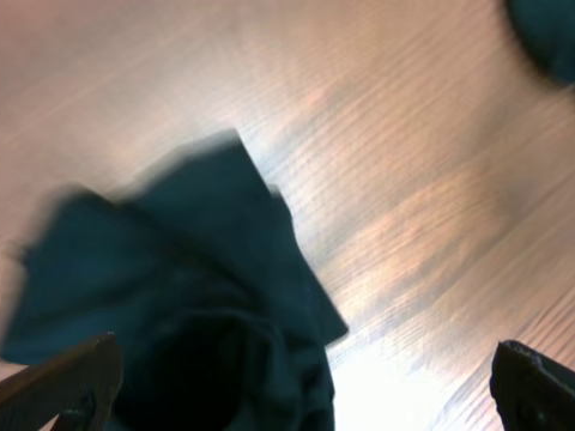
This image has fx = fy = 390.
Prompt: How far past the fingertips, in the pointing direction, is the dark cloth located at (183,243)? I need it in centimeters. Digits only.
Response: 18.5

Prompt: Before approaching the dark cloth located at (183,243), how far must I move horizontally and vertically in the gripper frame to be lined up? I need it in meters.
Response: left: 0.095, then down: 0.076

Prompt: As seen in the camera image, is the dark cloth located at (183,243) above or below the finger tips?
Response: above

